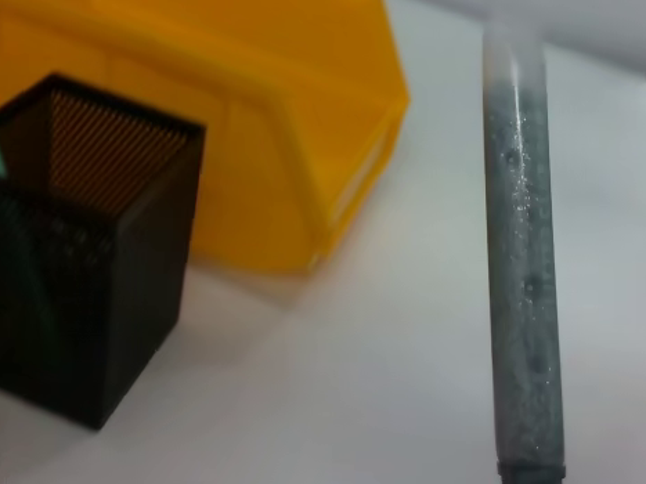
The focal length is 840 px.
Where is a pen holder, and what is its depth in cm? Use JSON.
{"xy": [71, 245], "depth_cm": 29.9}
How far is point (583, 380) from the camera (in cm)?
42.4
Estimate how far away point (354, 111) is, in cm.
49.5
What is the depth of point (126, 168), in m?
0.363
